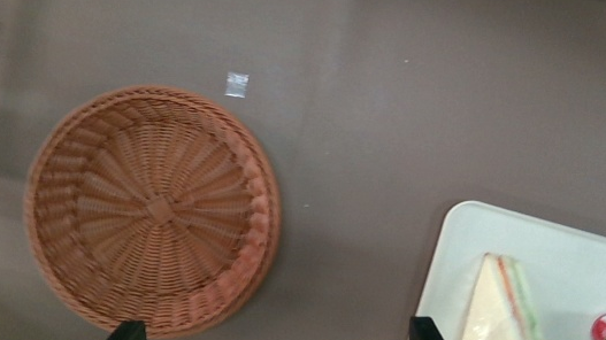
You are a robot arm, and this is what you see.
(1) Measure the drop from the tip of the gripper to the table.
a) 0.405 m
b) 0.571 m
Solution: a
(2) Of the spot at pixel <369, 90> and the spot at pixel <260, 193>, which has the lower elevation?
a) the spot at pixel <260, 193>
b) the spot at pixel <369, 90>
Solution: b
